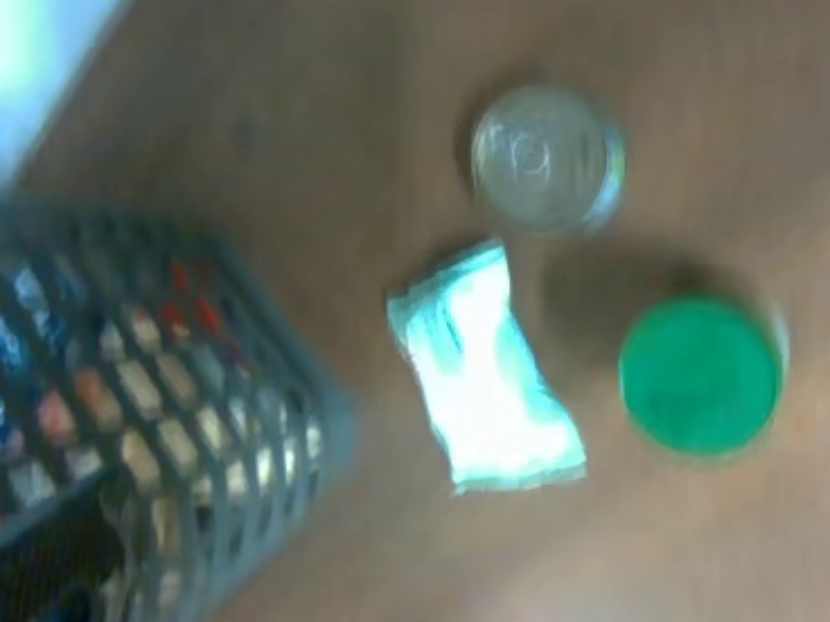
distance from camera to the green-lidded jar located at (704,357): 29.9 cm.
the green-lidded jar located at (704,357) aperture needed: 6.4 cm.
